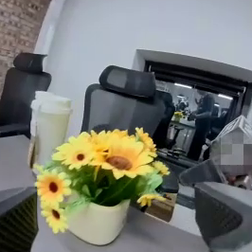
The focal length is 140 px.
Question: How far is the spot at 18,58 from where the picture was taken?
A. 27.3cm B. 87.5cm C. 156.8cm D. 48.8cm
Answer: B. 87.5cm

Question: Hey, which is nearer the camera, the spot at 126,0 or the spot at 31,46?
A. the spot at 31,46 B. the spot at 126,0
Answer: B. the spot at 126,0

Question: Distance from the spot at 159,67 to the spot at 31,46?
A. 258.4cm B. 145.9cm
Answer: B. 145.9cm

Question: How far does the spot at 187,4 lie from the point of view of this shot?
A. 37.8cm B. 81.6cm C. 17.5cm
Answer: B. 81.6cm

Question: From where the camera stands, is the spot at 123,115 or the spot at 5,55 closer?
A. the spot at 123,115 B. the spot at 5,55
Answer: A. the spot at 123,115

Question: How far is the spot at 159,67 from me, looking through this camera?
A. 53.1cm B. 112.9cm
Answer: B. 112.9cm

